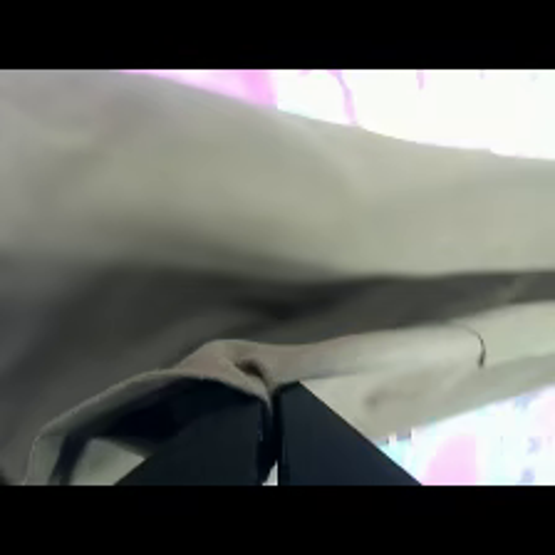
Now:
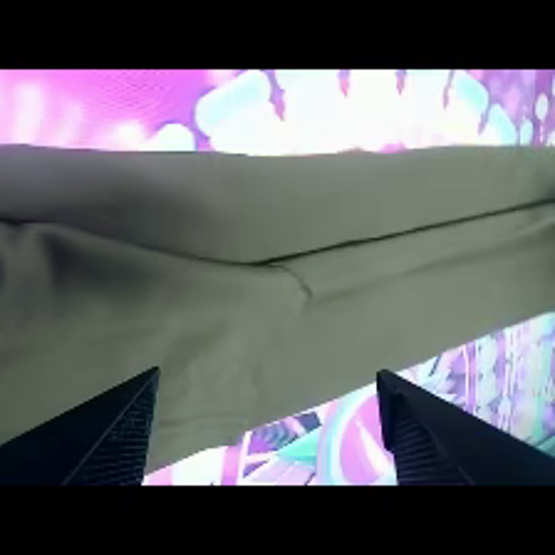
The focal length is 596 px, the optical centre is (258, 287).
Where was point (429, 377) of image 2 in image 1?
[511, 422]
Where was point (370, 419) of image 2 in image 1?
[449, 459]
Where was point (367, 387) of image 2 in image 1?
[452, 423]
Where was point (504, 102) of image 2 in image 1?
out of view
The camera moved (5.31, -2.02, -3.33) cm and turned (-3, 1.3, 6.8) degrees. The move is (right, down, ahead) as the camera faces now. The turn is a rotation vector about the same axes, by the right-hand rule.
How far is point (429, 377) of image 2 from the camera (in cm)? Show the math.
Same point in image 1: (511, 422)
Lens distortion: small
With the camera's turn undone = (511, 422) rotated by (3, -1.3, -6.8) degrees = (505, 359)
Shift in x = 505 - 429 = 76 px
Pixels from centre = 505 - 258 = 247 px
Depth = (focal length * move right - pixels from centre * move ahead) / shift = (596 * 5.31 - 247 * (-3.33)) / 76 = (3164.76 - (-822.51)) / 76 = 3987.27 / 76 = 52.5 cm
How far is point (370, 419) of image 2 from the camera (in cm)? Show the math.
Same point in image 1: (449, 459)
Lens distortion: small
With the camera's turn undone = (449, 459) rotated by (3, -1.3, -6.8) degrees = (449, 402)
Shift in x = 449 - 370 = 79 px
Pixels from centre = 449 - 258 = 191 px
Depth = (focal length * move right - pixels from centre * move ahead) / shift = (596 * 5.31 - 191 * (-3.33)) / 79 = (3164.76 - (-636.03)) / 79 = 3800.79 / 79 = 48.1 cm
